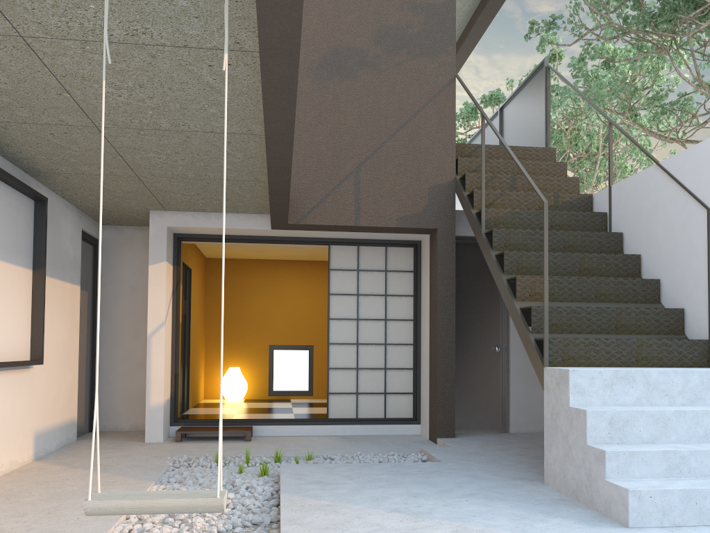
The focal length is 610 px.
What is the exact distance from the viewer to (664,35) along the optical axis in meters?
6.68

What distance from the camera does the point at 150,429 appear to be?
5.62m

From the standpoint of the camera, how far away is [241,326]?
8.95 m

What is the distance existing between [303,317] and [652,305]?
5474mm

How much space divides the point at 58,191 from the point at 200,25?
3.25m

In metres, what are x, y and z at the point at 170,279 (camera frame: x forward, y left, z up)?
(6.06, 1.82, -0.13)

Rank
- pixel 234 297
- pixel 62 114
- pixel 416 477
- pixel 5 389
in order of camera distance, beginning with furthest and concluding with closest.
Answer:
pixel 234 297
pixel 5 389
pixel 416 477
pixel 62 114

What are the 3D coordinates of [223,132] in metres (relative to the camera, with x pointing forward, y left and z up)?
(3.76, 0.79, 0.80)

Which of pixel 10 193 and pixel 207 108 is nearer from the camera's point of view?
pixel 207 108

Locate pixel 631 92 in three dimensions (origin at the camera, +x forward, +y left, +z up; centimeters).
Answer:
(701, -307, 192)

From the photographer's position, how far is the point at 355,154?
5.88m

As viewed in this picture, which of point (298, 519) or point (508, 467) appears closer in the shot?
point (298, 519)

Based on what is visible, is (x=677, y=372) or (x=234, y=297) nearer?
(x=677, y=372)

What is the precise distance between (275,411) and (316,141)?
10.7ft

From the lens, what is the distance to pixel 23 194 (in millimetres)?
4555

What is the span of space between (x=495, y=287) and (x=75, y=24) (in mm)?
4706

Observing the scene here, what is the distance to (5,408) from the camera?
13.8 ft

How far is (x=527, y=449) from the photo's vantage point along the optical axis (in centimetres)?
501

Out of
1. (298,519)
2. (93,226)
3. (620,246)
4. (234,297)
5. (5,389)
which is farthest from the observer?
(234,297)

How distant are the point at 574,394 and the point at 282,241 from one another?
373 cm

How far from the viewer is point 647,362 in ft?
12.8

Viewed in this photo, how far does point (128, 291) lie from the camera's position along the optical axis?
6.55 metres

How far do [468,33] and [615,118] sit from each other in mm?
4598
